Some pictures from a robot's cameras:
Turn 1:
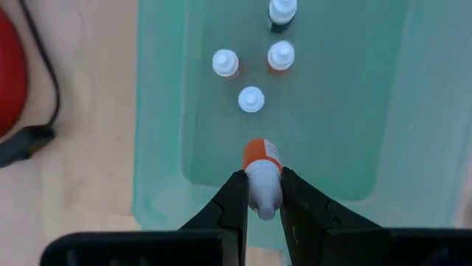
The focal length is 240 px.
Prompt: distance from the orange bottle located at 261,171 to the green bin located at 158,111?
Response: 13.3 cm.

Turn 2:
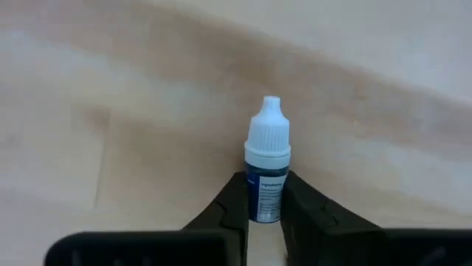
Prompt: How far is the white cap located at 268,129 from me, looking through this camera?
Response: 8.8 cm.

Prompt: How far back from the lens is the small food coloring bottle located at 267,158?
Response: 8.9 cm.

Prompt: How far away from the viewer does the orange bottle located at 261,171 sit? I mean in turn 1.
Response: 10.1 cm.

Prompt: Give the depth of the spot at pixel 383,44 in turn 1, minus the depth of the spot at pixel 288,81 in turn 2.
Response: 9.2 cm.

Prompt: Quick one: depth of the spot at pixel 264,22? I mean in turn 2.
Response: 8.7 cm.

